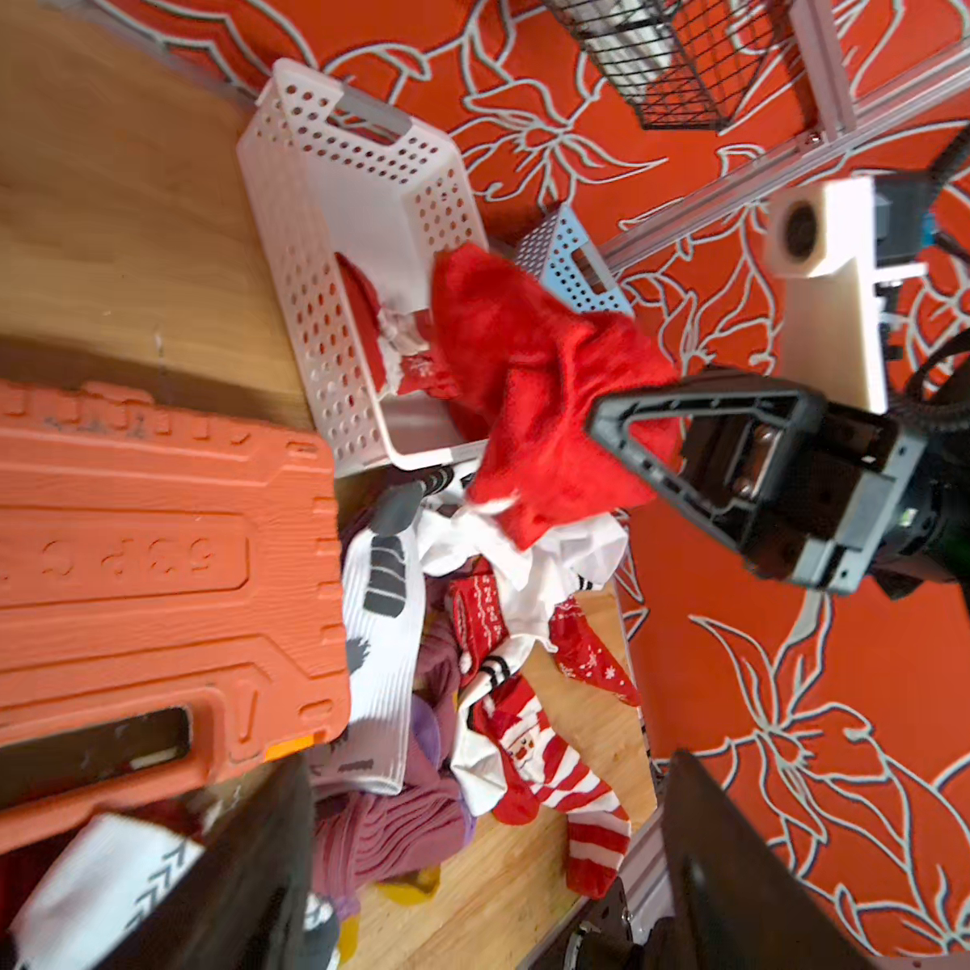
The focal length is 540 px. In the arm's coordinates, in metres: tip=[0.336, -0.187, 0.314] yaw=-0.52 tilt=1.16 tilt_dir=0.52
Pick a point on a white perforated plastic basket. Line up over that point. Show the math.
White perforated plastic basket: pixel (288, 209)
Going straight down, the gripper lands at: (38, 755)
Gap right in the picture ≈ 0.042 m
Gap up in the picture ≈ 0.342 m
Picture right, in the arm's axes = (cos(yaw), sin(yaw)) = (cos(-0.52), sin(-0.52)) = (0.868, -0.497)
Picture up, in the arm's axes = (-sin(yaw), cos(yaw)) = (0.497, 0.868)
Move = gap right × picture right + gap up × picture up = 0.042 × (0.868, -0.497) + 0.342 × (0.497, 0.868) = (0.206, 0.276) m
Target = tip + move = (0.336, -0.187) + (0.206, 0.276) = (0.542, 0.089) m
Distance to move = √(0.206² + 0.276²) = 0.344 m
Lined up to begin with (within 0.02 m)? 0.344 ≥ 0.02, so no
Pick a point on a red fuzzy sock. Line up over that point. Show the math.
Red fuzzy sock: pixel (532, 377)
Going straight down, the gripper lands at: (38, 755)
Gap right in the picture ≈ 0.065 m
Gap up in the picture ≈ 0.126 m
Picture right, in the arm's axes = (cos(yaw), sin(yaw)) = (cos(-0.52), sin(-0.52)) = (0.868, -0.497)
Picture up, in the arm's axes = (-sin(yaw), cos(yaw)) = (0.497, 0.868)
Move = gap right × picture right + gap up × picture up = 0.065 × (0.868, -0.497) + 0.126 × (0.497, 0.868) = (0.119, 0.077) m
Target = tip + move = (0.336, -0.187) + (0.119, 0.077) = (0.455, -0.110) m
Distance to move = √(0.119² + 0.077²) = 0.142 m
Lined up to begin with (within 0.02 m)? 0.142 ≥ 0.02, so no
